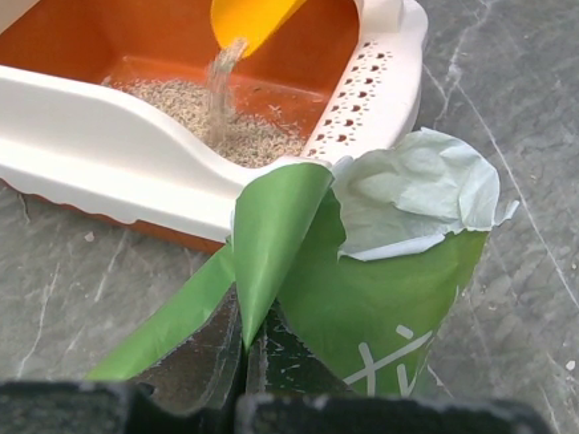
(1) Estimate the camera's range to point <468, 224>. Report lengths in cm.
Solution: Point <468, 224> is at a depth of 19.4 cm.
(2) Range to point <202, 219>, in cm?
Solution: Point <202, 219> is at a depth of 32.1 cm.
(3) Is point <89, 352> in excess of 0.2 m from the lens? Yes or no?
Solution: Yes
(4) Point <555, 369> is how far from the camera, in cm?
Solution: Along the camera's viewing axis, point <555, 369> is 36.1 cm out.
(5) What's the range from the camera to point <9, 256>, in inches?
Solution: In this image, the depth of point <9, 256> is roughly 17.9 in.
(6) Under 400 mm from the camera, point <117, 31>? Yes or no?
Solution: No
